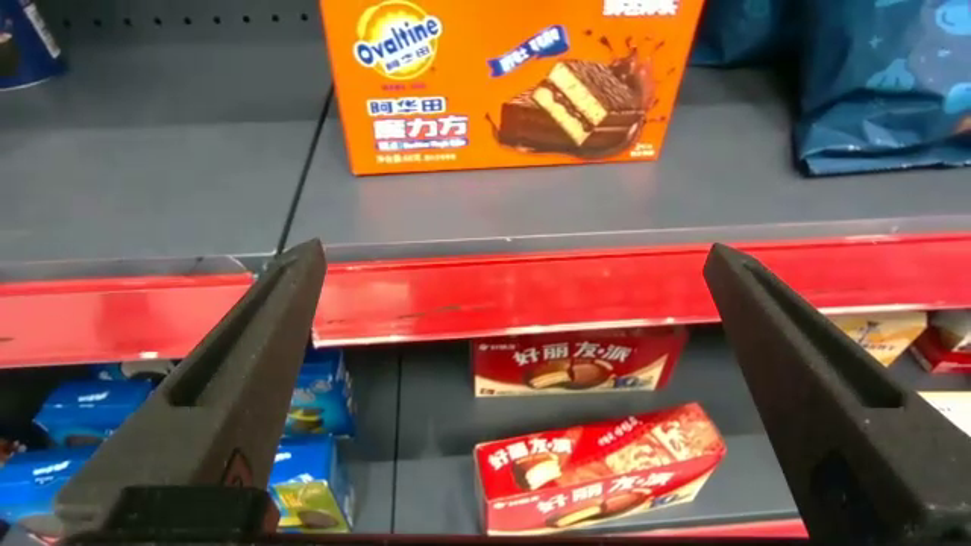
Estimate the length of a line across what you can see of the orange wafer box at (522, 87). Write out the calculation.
Physical size ≈ 17.2 cm
Edge pixels: (334, 87), (678, 87)
Size in the image = 678 - 334 = 344 px
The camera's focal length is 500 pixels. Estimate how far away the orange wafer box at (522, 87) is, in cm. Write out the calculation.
Distance = focal length · physical size / size in the image = 500 · 17.2 / 344 = 25.0 cm
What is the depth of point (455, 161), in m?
0.266
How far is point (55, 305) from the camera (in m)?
0.222
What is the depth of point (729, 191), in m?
0.259
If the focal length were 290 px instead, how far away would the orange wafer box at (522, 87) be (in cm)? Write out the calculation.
Distance = focal length · physical size / size in the image = 290 · 17.2 / 344 = 14.5 cm
